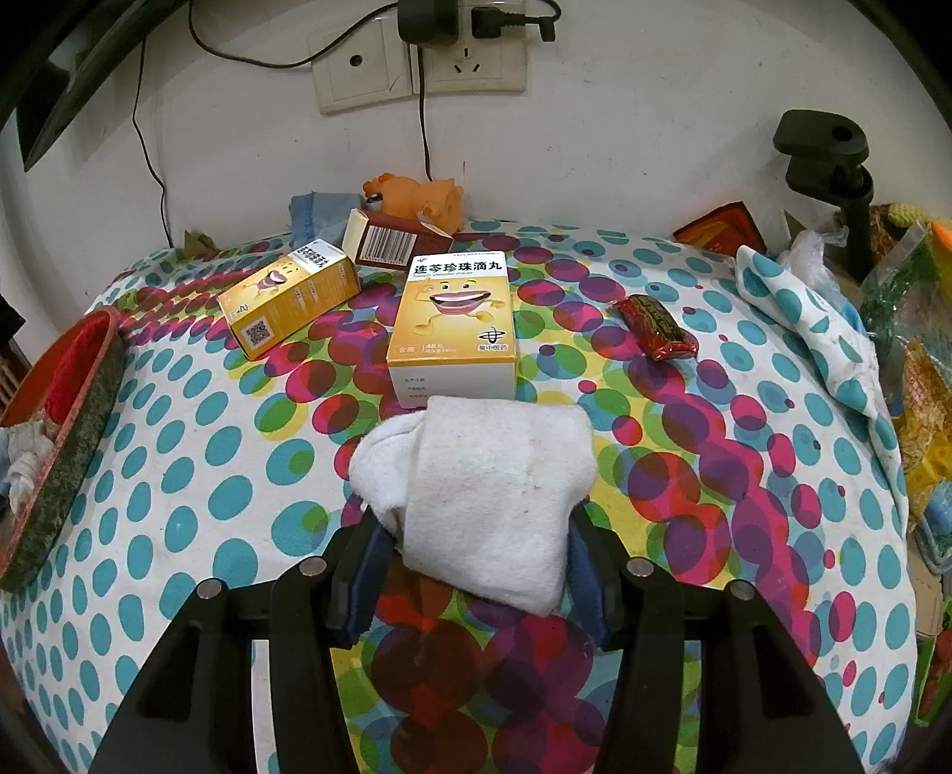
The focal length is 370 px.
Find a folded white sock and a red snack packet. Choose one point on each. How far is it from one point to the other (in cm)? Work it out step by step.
Folded white sock: pixel (494, 489), depth ≈ 9.3 cm
Red snack packet: pixel (655, 327), depth ≈ 16.1 cm
Difference across the image ≈ 10.2 cm
Depth difference = 16.1 − 9.3 = 6.8 cm
Straight-line distance = √(difference across the image² + depth difference²) = √(10.2² + 6.8²) = 12.3 cm
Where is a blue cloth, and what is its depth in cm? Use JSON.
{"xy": [315, 211], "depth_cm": 23.3}
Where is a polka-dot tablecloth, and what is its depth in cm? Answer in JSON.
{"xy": [178, 477], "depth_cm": 14.2}
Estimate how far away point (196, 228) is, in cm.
31.8
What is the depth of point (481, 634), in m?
0.101
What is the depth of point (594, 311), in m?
0.199
